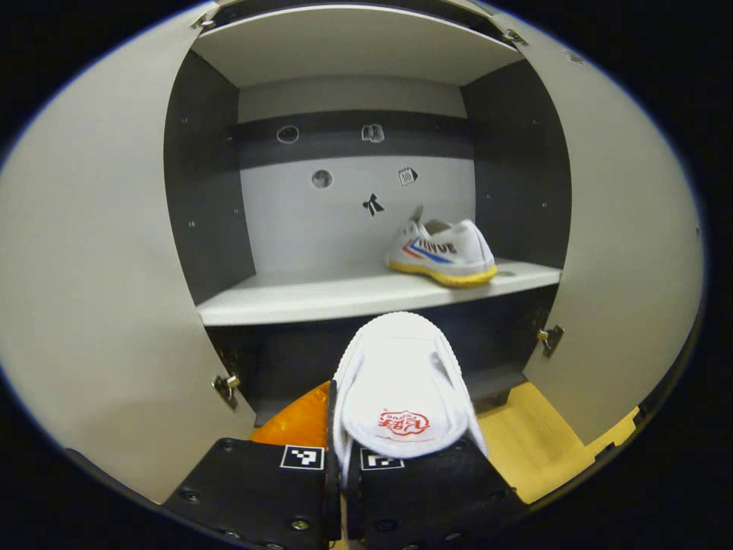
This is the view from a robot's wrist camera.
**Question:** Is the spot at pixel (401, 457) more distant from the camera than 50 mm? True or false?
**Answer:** true

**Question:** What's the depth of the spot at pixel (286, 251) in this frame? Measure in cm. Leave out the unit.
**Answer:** 41.9

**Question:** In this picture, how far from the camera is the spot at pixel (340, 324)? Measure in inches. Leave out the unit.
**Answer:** 19.4

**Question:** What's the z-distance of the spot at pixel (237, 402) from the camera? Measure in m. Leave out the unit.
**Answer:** 0.227

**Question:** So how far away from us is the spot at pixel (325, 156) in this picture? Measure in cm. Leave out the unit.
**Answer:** 36.5

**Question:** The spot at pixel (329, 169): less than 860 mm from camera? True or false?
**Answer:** true

